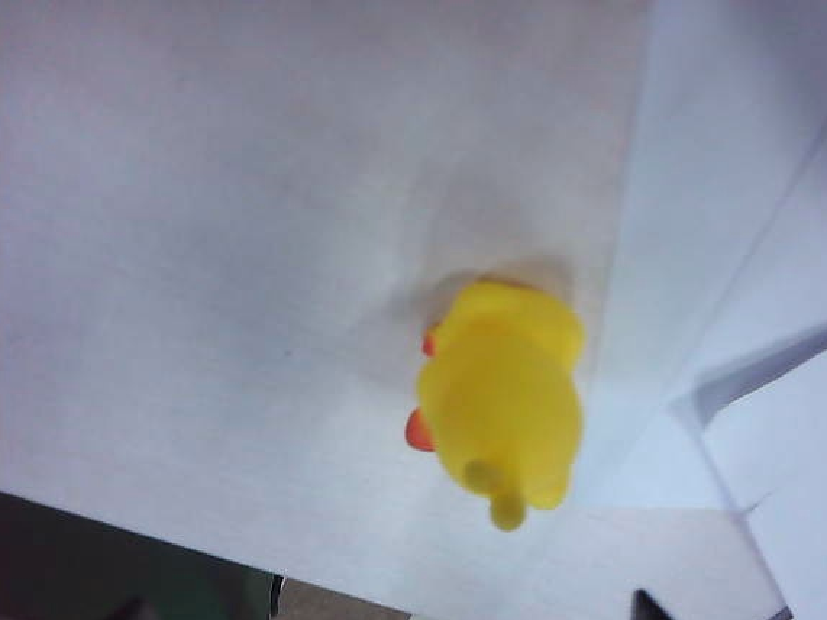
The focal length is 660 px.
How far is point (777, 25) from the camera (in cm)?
14.0
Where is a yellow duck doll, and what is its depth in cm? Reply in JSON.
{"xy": [500, 416], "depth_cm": 13.2}
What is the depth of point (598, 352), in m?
0.180
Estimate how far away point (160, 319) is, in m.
0.172
